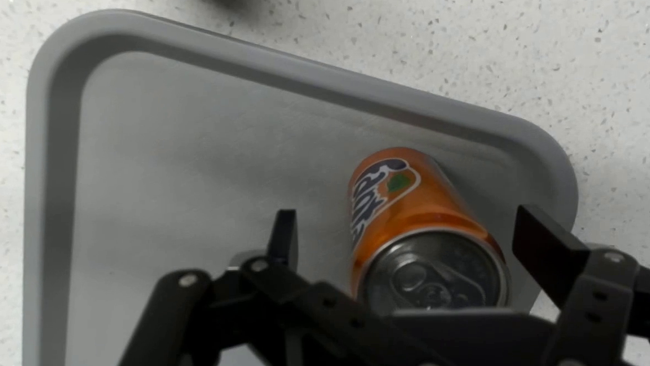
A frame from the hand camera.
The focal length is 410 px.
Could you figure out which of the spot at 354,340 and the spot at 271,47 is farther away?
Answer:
The spot at 271,47
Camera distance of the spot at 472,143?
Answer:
23 centimeters
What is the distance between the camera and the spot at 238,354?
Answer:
29 centimeters
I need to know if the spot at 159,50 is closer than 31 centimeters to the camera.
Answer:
Yes
